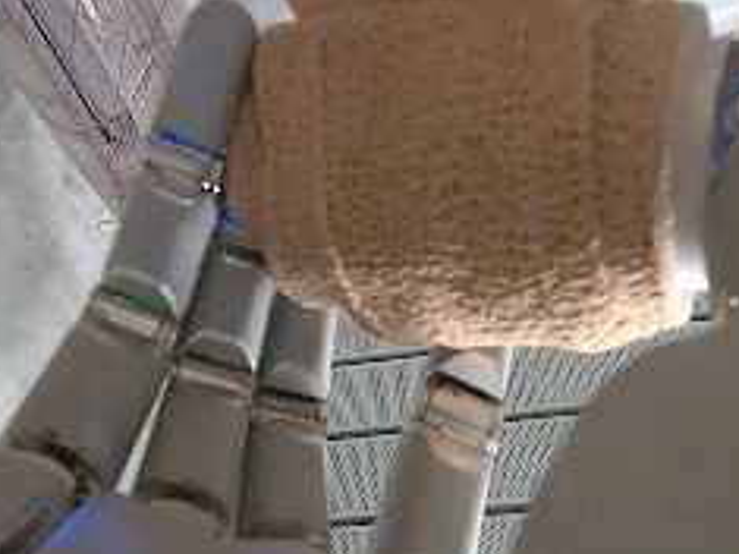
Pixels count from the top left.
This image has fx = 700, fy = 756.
Please tell me the depth of pixel [378, 42] as seen from the camera.

10.7 centimeters

camera to pixel [256, 300] distance pls

12.7 centimeters

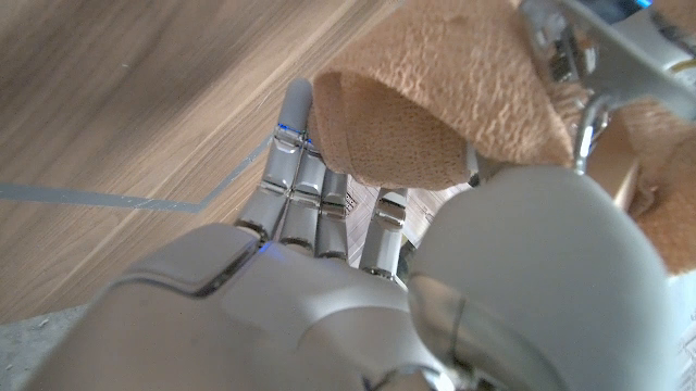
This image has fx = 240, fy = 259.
Please tell me the depth of pixel [230, 178] as seen from the camera.

39.5 centimeters

camera to pixel [153, 102] distance pls

22.6 centimeters

